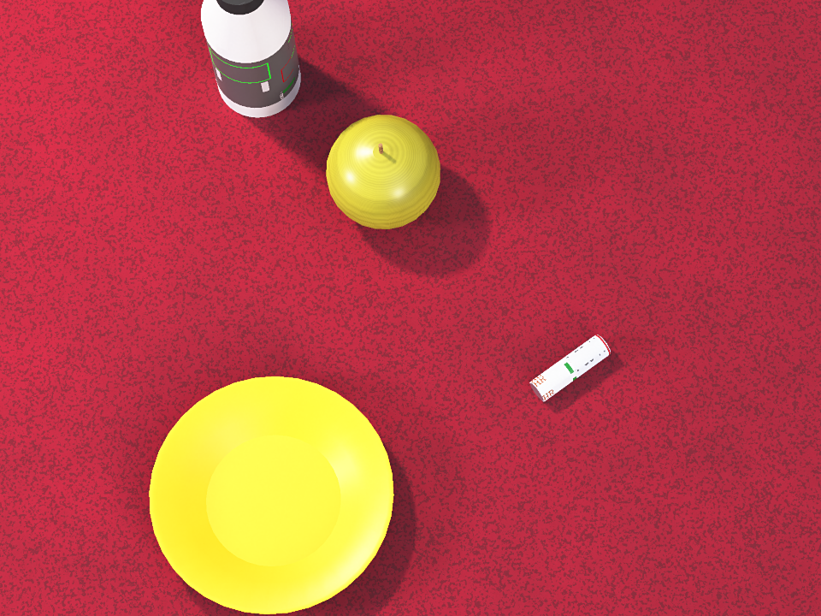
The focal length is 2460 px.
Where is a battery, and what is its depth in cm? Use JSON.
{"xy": [570, 367], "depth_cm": 145.0}
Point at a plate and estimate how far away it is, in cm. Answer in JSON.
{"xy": [271, 494], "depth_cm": 144.0}
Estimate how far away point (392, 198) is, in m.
1.446
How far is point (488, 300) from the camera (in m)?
1.480
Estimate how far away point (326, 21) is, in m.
1.543
